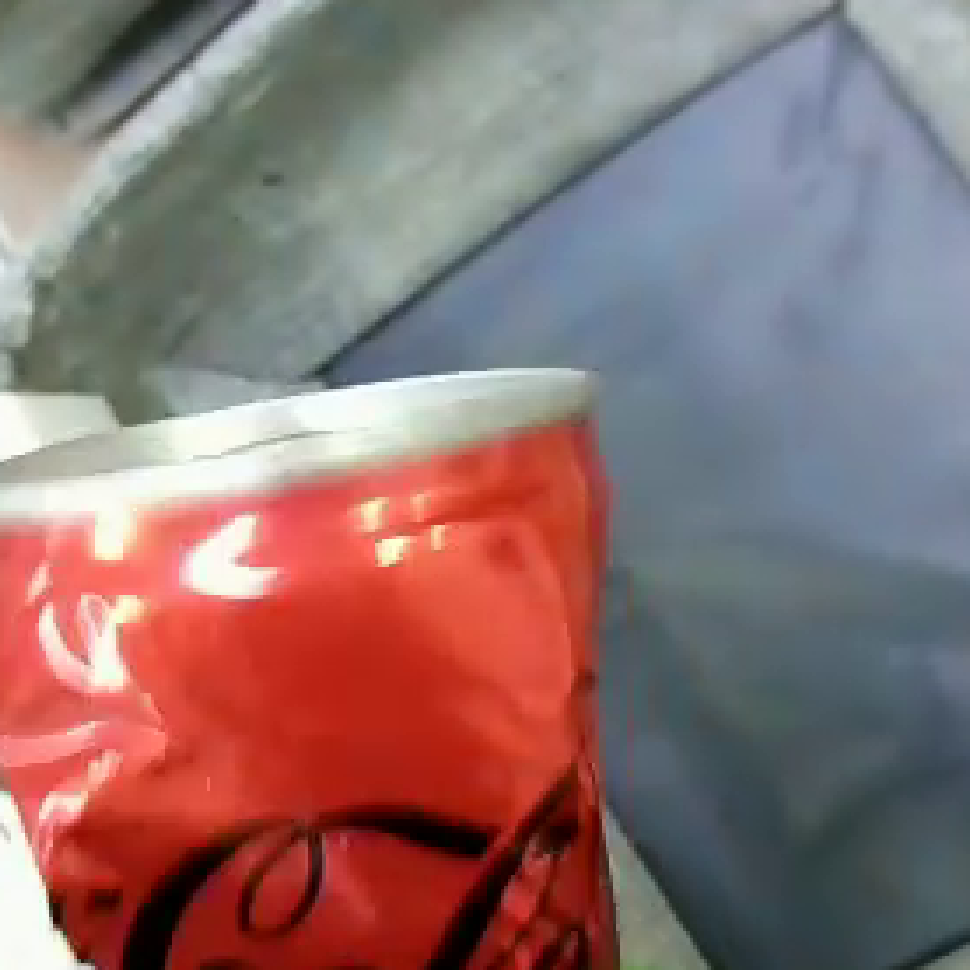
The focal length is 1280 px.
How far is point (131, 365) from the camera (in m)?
0.307
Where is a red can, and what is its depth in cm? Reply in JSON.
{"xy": [281, 639], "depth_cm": 8.8}
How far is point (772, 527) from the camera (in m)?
0.298
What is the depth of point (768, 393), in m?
0.291
